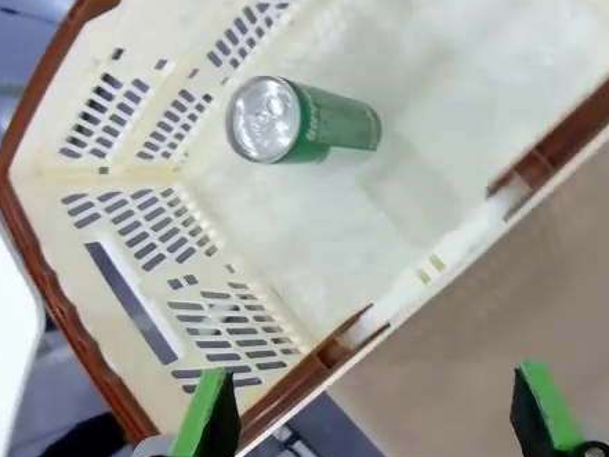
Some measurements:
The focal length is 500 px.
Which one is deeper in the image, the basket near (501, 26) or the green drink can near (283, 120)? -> the basket
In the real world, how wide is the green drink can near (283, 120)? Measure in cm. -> 4.5 cm
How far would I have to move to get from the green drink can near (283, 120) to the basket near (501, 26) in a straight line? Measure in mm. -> 189 mm
